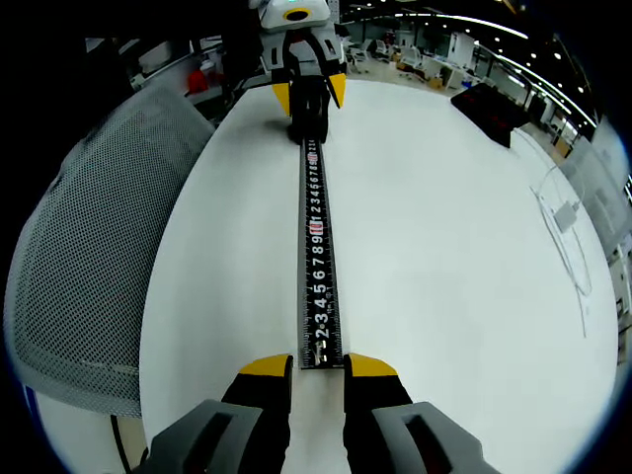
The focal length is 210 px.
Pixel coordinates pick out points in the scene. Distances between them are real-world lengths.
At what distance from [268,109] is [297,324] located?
35.5cm

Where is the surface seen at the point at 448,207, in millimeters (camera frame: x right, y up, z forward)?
(135, 45, 181)

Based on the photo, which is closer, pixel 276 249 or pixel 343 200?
pixel 276 249

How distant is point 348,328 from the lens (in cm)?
13.4

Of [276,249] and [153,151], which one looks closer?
[276,249]

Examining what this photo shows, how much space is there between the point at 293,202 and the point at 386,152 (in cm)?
13.4

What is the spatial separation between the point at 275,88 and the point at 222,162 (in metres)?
0.118

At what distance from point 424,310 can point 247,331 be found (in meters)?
0.129

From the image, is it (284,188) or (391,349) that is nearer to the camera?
(391,349)

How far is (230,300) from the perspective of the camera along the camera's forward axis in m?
0.145

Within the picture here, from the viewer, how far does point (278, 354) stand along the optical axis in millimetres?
127

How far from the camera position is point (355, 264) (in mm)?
157

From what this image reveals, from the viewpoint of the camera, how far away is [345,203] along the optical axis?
18.5 centimetres

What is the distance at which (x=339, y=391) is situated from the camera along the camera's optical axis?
0.113m

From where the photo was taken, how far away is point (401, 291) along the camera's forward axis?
5.68 inches

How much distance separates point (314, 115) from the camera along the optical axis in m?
0.218

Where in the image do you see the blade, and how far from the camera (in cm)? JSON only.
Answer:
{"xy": [318, 256], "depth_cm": 15.6}

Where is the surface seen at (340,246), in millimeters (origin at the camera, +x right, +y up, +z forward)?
(18, 4, 164)
